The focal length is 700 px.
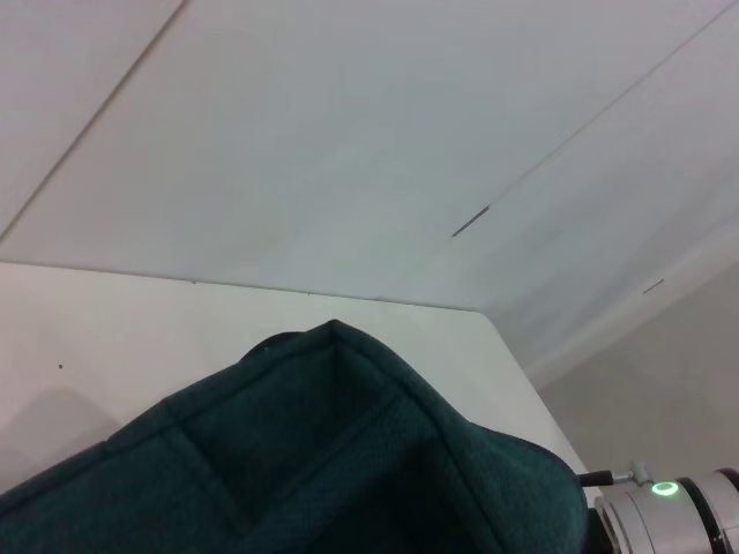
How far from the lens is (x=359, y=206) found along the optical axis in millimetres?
521

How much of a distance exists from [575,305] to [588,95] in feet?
2.012

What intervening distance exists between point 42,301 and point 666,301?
4.259ft

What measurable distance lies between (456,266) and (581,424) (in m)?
1.008

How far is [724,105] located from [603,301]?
1.748ft

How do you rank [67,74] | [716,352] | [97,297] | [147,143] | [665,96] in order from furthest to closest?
[716,352] → [665,96] → [97,297] → [147,143] → [67,74]

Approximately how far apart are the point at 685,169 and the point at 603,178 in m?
0.157

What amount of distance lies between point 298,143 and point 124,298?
147 millimetres

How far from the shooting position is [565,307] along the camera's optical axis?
3.563 ft

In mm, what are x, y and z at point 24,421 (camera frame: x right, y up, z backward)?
(-164, -69, -345)

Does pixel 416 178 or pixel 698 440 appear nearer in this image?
pixel 416 178

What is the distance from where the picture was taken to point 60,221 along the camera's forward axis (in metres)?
0.384

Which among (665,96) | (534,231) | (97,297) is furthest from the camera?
(534,231)

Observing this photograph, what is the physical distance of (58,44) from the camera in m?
0.293

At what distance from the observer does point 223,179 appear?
418mm

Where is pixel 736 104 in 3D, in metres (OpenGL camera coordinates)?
(0.367, 0.173, -0.698)

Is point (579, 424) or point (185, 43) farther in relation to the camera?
point (579, 424)

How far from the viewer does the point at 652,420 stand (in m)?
1.507

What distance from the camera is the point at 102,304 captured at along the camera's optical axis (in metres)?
0.428

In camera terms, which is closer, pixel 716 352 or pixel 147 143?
pixel 147 143

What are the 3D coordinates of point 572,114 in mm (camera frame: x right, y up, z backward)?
(164, 130, -555)

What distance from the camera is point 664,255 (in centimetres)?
109.1

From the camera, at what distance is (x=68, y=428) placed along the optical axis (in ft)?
1.184
